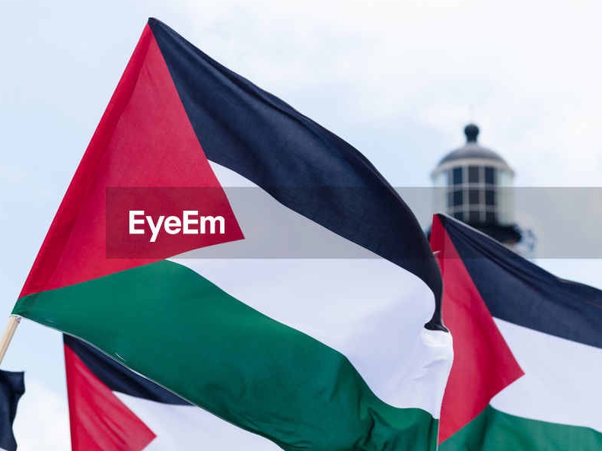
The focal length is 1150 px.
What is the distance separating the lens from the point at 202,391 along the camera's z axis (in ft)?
14.0

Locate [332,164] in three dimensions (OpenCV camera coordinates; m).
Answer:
(0.13, -0.25, 4.70)

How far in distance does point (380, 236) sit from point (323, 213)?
0.26 m

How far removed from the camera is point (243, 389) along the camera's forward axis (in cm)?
435

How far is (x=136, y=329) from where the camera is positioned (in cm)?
420

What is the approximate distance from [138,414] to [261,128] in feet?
9.31

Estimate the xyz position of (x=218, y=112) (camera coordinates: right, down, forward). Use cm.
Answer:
(-33, -46, 464)

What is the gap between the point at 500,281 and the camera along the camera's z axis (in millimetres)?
7371

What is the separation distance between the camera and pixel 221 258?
177 inches

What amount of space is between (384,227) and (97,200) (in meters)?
1.21

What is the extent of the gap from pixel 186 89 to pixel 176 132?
0.63ft

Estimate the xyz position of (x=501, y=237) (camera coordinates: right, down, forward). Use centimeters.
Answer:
(459, 28, 2660)

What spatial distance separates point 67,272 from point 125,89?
0.82 meters

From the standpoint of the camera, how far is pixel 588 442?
7.24 m

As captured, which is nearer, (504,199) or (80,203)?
(80,203)

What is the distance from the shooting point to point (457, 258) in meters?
7.30

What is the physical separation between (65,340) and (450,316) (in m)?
2.37

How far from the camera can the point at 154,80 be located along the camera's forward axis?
15.0 feet

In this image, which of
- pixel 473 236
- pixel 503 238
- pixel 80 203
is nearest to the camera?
pixel 80 203

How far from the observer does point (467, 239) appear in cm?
731

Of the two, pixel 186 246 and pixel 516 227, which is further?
pixel 516 227

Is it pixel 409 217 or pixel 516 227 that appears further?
pixel 516 227

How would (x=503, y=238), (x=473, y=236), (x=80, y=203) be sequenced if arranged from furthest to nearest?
(x=503, y=238)
(x=473, y=236)
(x=80, y=203)
